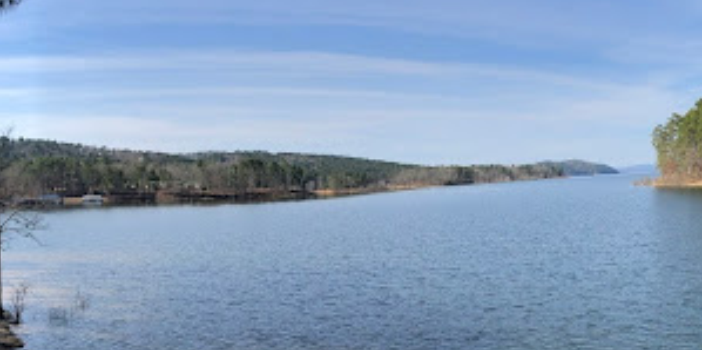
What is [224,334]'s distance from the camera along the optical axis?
986 inches

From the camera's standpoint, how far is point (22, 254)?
190ft

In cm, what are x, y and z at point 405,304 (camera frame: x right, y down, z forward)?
(223, 512, 2866)

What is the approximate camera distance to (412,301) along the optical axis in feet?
95.4

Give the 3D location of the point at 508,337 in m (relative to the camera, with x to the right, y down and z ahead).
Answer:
(4.83, 4.96, 21.52)

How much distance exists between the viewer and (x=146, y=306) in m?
31.9

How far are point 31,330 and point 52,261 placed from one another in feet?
83.5

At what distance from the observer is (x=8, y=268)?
47987 mm

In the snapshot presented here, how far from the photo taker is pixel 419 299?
1161 inches

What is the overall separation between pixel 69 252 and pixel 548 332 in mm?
45534

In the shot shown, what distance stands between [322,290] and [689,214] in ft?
146

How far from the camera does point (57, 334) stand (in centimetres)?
2648

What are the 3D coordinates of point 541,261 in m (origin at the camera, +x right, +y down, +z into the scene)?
(10.62, 4.83, 39.02)

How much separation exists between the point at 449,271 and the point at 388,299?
8.32 meters

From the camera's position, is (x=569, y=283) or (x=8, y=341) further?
(x=569, y=283)

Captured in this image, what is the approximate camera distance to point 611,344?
1947 centimetres

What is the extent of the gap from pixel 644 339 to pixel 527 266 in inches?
704

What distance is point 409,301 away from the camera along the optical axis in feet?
95.5

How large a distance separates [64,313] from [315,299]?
9410mm
